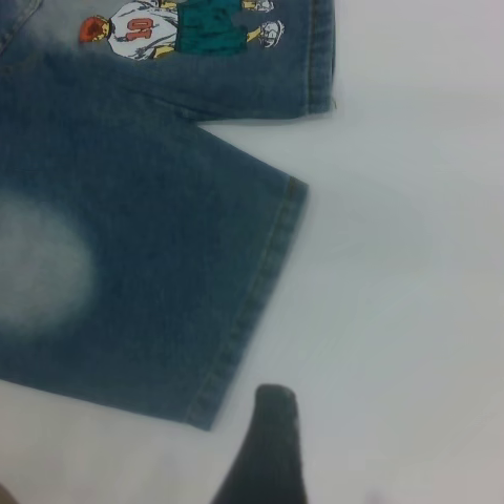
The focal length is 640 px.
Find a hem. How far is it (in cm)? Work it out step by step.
Position in the image: (202, 412)
Edge pixels: (195, 426), (304, 182)
Size in the image = √((304 - 195)² + (426 - 182)²) = 267 px
True size ≈ 18.2 cm
Distance from the camera = focal length · true size / size in the image = 640 · 18.2 / 267 = 43.6 cm
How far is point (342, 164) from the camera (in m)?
0.45
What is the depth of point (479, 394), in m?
0.39
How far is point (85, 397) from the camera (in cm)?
42.8
